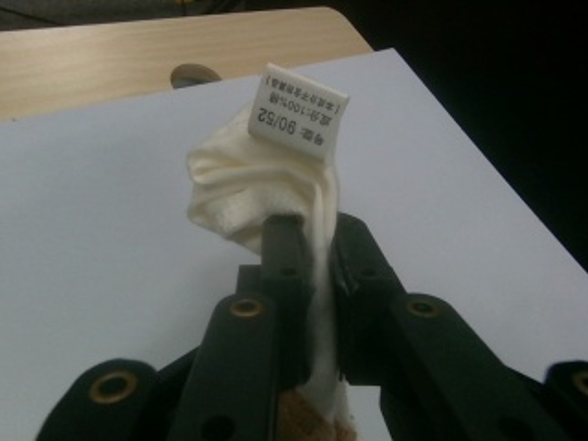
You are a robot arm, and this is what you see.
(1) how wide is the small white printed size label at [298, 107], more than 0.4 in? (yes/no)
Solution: yes
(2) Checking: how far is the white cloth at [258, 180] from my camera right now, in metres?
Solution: ~0.112 m
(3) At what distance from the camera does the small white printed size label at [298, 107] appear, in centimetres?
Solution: ~10.2 cm
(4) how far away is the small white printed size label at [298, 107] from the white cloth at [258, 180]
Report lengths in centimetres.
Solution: ~2.3 cm
